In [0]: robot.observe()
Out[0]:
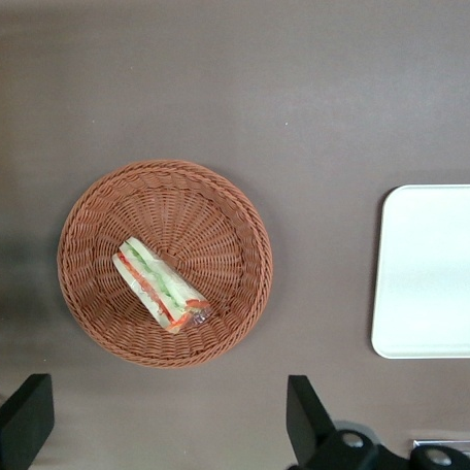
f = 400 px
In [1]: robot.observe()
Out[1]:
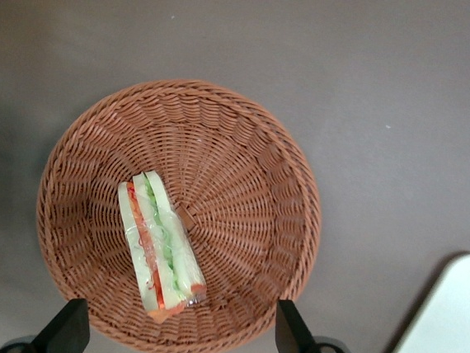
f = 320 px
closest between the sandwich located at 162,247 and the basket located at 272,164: sandwich
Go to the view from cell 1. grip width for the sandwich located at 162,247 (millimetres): 54
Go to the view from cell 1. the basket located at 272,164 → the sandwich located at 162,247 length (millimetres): 143
